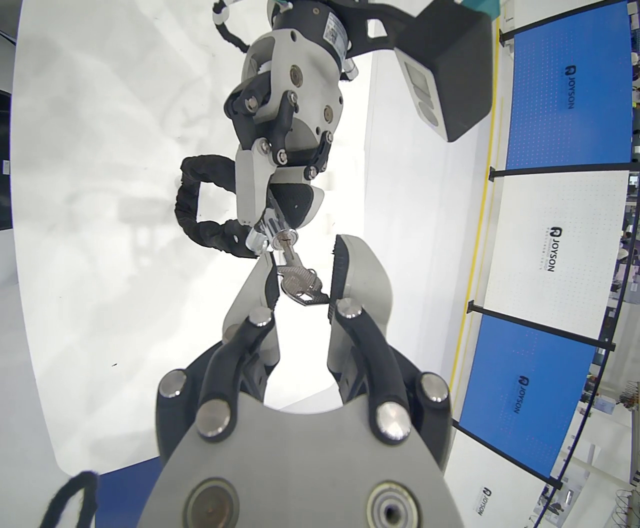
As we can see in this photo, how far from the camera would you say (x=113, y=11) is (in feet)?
0.93

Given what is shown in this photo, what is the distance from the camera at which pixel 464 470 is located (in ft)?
8.81

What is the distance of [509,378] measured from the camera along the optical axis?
2435 millimetres

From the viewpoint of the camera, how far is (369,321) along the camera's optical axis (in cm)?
8.5

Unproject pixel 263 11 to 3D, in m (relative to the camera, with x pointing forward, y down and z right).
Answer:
(0.392, -0.427, -0.086)

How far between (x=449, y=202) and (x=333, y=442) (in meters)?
2.37

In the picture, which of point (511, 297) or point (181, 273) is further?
point (511, 297)

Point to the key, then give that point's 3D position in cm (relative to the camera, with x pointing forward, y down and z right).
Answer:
(299, 284), at (12.4, 1.6, -0.7)

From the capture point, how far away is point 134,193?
344mm

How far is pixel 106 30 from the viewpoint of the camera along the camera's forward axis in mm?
285

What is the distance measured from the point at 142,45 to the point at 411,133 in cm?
166.3

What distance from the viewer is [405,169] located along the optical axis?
1.61m

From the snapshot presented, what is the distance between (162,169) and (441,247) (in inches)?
85.56

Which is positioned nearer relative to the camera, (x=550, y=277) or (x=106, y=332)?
(x=106, y=332)

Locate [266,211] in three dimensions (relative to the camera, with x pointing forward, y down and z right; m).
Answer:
(0.166, -0.029, -0.032)

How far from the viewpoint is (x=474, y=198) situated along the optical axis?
7.581 feet

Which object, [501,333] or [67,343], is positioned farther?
[501,333]

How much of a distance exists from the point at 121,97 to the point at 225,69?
0.16m
